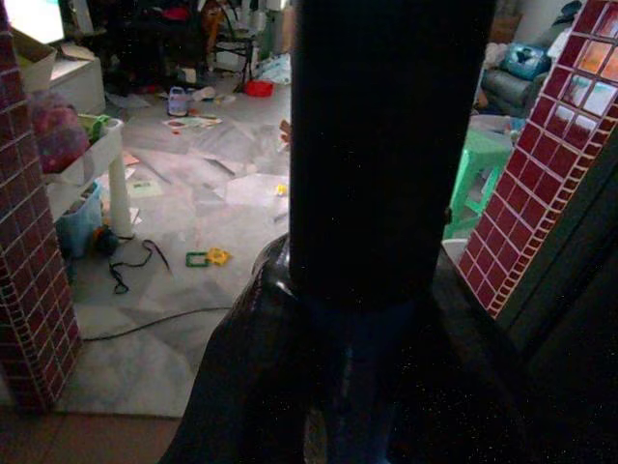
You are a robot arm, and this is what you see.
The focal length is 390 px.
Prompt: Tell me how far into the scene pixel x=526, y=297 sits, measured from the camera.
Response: 74.7 cm

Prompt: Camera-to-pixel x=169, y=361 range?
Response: 99.6 cm

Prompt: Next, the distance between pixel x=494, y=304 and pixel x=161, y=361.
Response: 79.5 cm

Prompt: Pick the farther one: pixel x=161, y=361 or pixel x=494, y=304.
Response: pixel x=161, y=361

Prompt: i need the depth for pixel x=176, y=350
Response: 102.2 cm

